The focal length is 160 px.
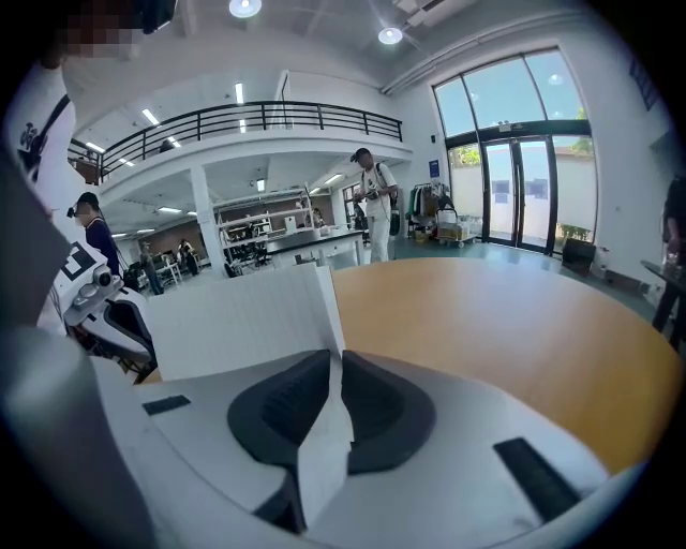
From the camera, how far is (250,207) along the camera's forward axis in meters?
5.75

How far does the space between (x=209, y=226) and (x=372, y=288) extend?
10.890ft

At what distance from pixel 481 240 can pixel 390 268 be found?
4619 millimetres

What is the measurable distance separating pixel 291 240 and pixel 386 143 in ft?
14.14

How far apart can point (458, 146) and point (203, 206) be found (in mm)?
5979

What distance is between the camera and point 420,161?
12.801 feet

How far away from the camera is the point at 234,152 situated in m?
2.47

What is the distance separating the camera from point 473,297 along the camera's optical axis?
272 millimetres

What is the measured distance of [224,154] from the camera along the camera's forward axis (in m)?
2.41

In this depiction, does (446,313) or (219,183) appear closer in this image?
(446,313)

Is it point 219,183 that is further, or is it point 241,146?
point 219,183

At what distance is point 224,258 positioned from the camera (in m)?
2.83

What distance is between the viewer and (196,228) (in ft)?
15.47

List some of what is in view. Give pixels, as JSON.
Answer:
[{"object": "white leaf", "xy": [237, 323]}]

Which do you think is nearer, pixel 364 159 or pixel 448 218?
pixel 364 159

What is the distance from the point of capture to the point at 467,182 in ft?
10.45

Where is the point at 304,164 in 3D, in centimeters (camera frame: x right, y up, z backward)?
(-95.6, 322.1, -426.6)

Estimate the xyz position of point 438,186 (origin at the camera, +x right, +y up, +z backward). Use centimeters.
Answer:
(261.6, 221.7, -345.9)
